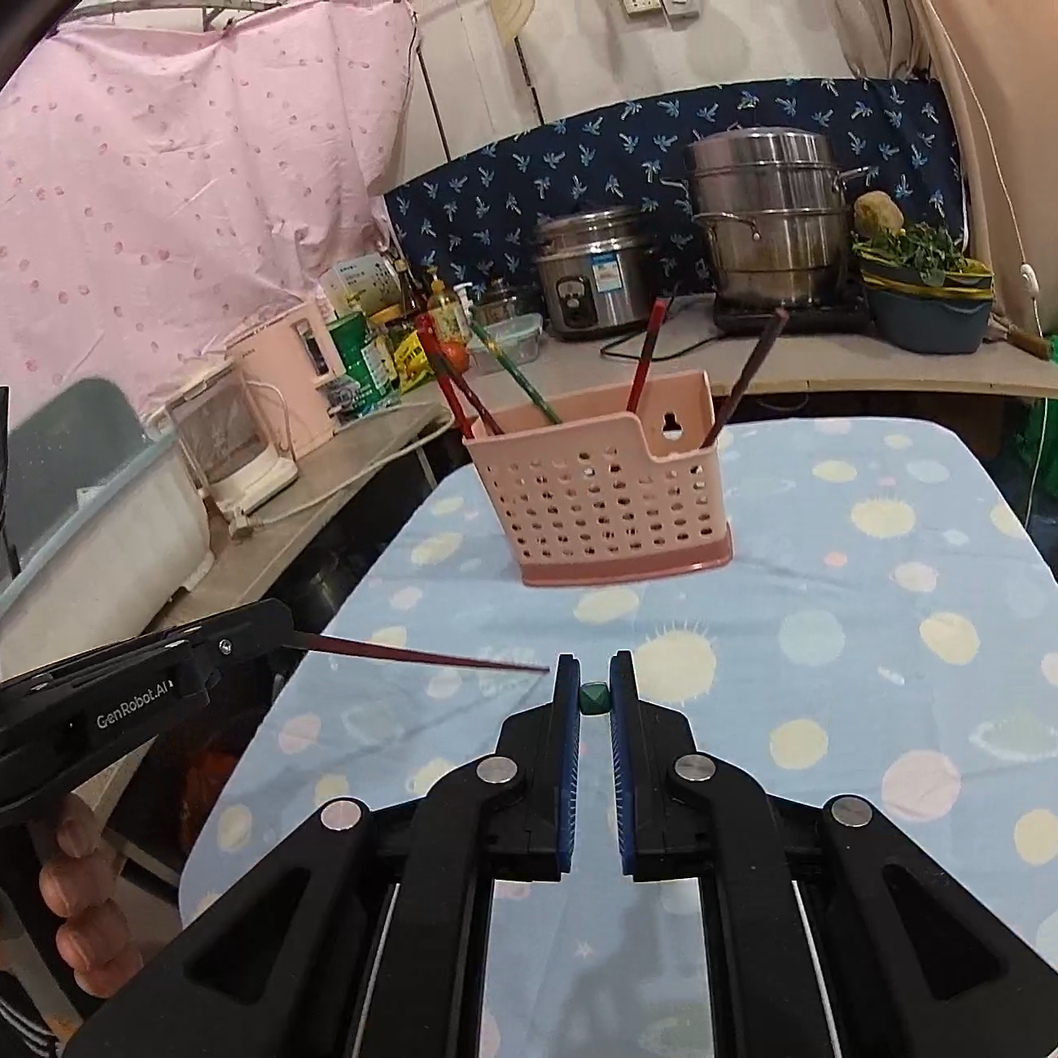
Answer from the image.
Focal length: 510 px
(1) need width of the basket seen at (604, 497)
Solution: Roughly 179 millimeters.
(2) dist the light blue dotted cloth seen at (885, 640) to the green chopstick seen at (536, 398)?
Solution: Roughly 320 millimeters.
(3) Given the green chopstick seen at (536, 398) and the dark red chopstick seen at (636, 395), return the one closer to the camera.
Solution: The dark red chopstick.
